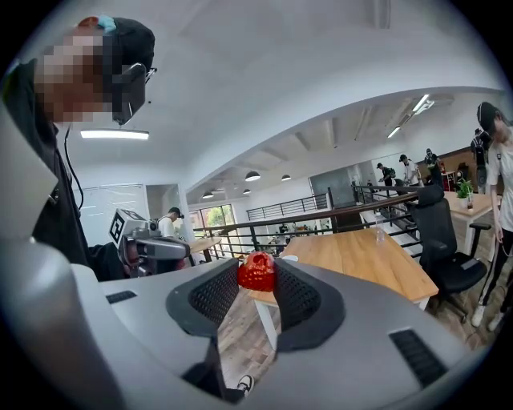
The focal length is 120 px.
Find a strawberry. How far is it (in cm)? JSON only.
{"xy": [257, 271], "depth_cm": 7.6}
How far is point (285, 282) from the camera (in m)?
0.063
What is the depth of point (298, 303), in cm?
5.1
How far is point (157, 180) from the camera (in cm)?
225.6
